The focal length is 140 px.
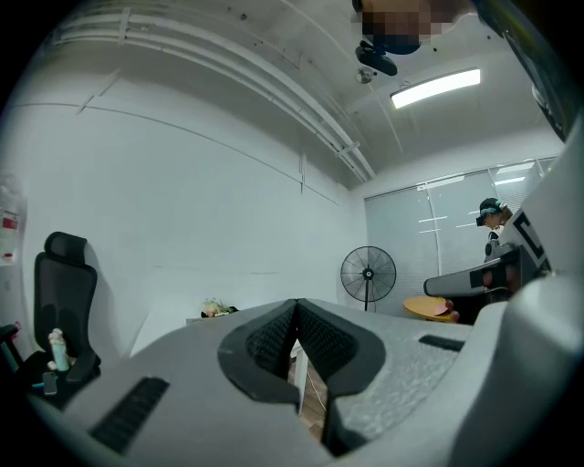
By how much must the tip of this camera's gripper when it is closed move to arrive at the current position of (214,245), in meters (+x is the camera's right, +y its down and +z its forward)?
(-0.608, 0.056, 0.862)

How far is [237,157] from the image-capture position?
3.929 feet

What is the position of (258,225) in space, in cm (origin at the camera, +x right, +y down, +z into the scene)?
(-32.2, -5.5, 126.4)

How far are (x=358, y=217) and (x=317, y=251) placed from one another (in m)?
1.32

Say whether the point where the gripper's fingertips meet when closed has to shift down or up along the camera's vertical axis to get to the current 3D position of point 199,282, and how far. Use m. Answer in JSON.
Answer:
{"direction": "down", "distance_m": 0.314}

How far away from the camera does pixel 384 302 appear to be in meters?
1.85

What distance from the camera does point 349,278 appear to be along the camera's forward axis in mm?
1891

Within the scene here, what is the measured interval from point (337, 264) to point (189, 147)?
230.9cm

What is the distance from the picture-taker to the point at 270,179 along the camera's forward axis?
1.44 m

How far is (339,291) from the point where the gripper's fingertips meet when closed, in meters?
2.23

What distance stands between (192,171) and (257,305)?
4.108ft

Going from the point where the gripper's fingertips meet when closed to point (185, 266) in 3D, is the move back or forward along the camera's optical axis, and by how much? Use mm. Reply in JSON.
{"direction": "forward", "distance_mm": 697}

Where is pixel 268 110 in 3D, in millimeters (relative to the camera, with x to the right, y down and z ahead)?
(-352, -1744, 1593)

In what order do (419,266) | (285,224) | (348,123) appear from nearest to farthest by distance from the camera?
(285,224)
(419,266)
(348,123)

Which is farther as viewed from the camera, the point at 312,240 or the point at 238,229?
the point at 312,240

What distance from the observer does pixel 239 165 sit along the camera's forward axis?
120.5cm

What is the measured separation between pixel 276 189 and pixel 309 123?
95.1 centimetres

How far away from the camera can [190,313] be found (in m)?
0.75

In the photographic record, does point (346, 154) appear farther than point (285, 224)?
Yes

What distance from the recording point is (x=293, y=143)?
1.82 m

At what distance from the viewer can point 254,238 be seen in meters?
1.21

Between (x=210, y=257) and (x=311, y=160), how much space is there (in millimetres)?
1973

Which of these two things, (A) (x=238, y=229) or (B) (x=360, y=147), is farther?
(B) (x=360, y=147)

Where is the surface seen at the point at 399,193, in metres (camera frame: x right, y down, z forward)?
(1.867, -0.667, 2.035)

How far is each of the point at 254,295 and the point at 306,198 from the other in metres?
1.31

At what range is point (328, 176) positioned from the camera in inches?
90.88

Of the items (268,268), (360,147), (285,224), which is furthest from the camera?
(360,147)
